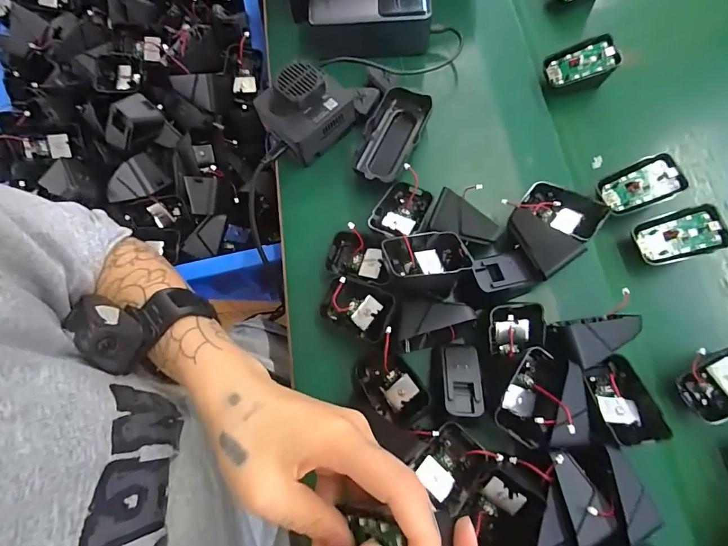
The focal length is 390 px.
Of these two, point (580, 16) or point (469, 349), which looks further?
point (580, 16)

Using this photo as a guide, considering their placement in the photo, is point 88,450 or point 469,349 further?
point 469,349

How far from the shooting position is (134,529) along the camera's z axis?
21.1 centimetres

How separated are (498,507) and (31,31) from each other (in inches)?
29.18

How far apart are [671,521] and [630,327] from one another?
0.15 meters

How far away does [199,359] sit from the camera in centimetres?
24.4

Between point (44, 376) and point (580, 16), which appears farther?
point (580, 16)

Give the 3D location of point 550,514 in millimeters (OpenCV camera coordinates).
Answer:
(128, 166, 269)

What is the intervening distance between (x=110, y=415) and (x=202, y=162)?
321 millimetres

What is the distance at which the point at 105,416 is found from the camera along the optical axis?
0.21 metres

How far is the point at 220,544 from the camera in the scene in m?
0.29

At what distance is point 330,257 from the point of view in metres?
0.37

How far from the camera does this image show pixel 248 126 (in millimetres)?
481

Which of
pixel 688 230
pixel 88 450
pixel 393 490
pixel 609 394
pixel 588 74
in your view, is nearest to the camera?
pixel 393 490

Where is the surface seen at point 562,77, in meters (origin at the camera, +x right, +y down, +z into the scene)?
(0.215, -0.212, 0.423)

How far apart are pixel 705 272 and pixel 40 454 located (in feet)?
1.68

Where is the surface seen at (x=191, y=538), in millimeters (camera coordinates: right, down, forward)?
(-125, 193, 283)

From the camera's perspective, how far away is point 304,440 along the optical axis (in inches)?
7.77

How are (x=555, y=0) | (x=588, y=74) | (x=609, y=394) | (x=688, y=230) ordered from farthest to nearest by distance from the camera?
(x=555, y=0) → (x=588, y=74) → (x=688, y=230) → (x=609, y=394)

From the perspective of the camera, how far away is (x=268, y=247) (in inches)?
16.76

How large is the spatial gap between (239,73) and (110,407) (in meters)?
0.42

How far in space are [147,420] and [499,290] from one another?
0.907 ft

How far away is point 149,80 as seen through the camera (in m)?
0.47
